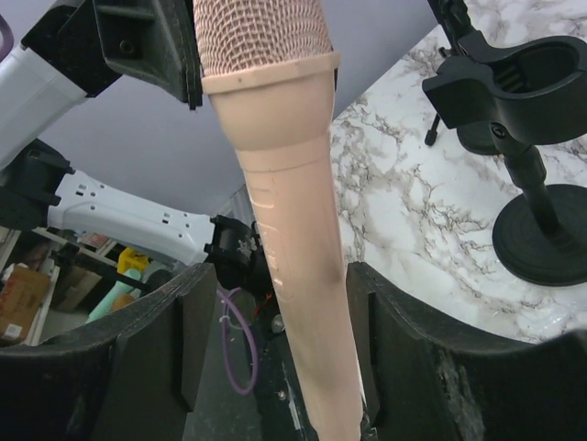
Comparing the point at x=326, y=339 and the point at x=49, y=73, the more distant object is the point at x=49, y=73.
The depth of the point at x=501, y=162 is 44 centimeters.
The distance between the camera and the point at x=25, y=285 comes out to 192 centimeters.
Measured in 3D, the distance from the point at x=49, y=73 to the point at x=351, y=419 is 32 centimeters.
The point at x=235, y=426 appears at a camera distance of 51 centimeters.
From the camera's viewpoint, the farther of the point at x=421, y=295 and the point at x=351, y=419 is the point at x=421, y=295.
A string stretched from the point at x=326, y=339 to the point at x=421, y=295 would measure 30 centimeters.
